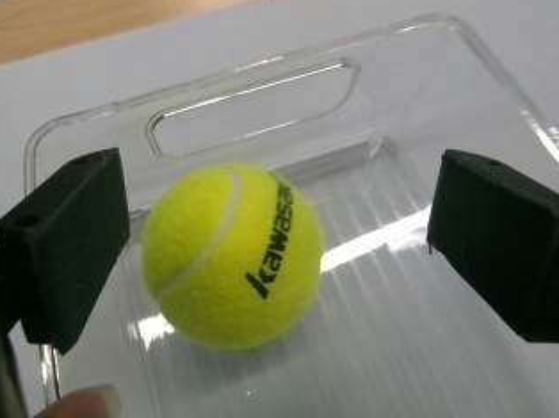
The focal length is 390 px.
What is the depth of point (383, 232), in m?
0.185
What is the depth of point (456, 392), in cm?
15.5
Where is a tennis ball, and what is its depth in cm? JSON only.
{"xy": [232, 237], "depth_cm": 11.2}
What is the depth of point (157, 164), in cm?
20.4
